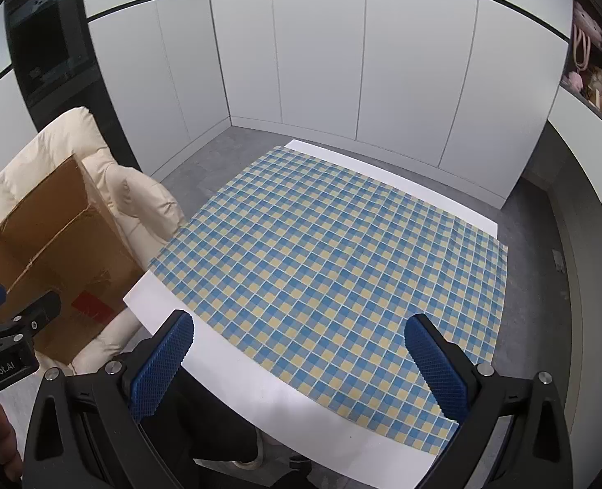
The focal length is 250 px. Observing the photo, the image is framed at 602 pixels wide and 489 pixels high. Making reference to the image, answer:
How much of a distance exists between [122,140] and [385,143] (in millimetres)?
1346

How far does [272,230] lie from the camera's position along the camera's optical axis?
1.444 feet

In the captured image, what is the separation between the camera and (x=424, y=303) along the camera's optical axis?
349 millimetres

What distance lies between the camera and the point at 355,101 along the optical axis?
110.2 centimetres

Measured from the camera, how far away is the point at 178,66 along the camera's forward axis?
992 mm

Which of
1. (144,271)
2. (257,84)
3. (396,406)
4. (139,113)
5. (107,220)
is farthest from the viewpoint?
(257,84)

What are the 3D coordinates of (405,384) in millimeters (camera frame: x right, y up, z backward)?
(140, -187, -280)

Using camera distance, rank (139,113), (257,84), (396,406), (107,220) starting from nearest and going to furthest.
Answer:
1. (396,406)
2. (107,220)
3. (139,113)
4. (257,84)

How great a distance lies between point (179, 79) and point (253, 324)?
4.520 ft

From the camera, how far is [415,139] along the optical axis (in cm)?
109.7

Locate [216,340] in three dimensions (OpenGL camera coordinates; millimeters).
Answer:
(-119, -136, -326)

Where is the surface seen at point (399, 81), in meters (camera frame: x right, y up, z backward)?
(0.450, 0.735, -0.908)

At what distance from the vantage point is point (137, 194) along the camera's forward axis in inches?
17.34

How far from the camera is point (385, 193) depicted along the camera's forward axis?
1.605 feet

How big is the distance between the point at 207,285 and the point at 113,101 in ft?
3.599

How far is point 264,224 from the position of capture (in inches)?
17.69

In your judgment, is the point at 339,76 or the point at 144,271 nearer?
the point at 144,271

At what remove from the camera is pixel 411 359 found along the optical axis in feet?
0.982

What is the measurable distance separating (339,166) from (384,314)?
1.130 feet

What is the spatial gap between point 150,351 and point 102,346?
18.75 inches

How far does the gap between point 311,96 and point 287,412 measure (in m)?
1.364
